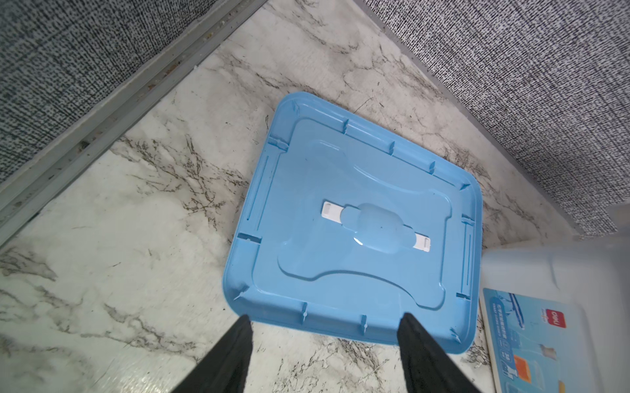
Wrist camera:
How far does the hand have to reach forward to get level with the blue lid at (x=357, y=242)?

Around 6 in forward.

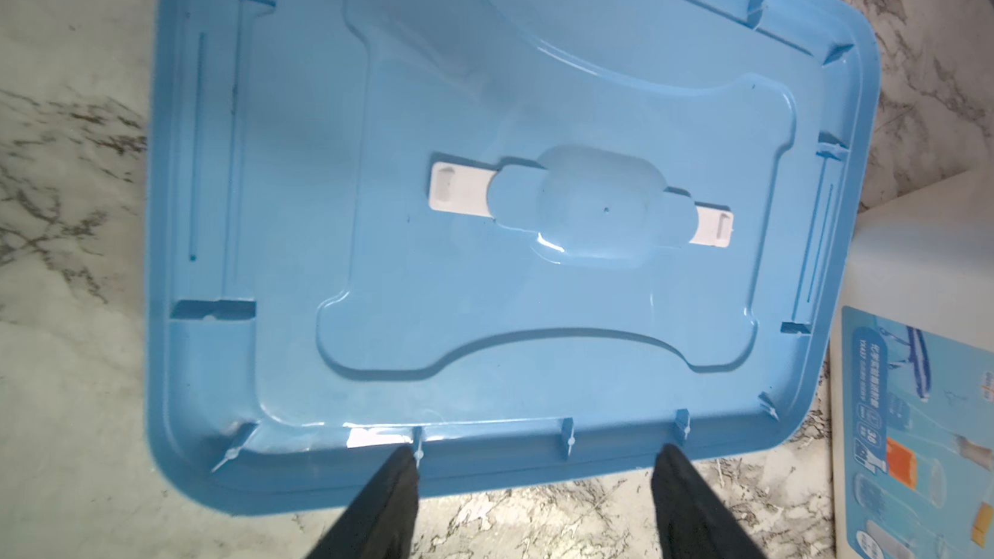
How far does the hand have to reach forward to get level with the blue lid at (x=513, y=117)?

Around 5 in forward.

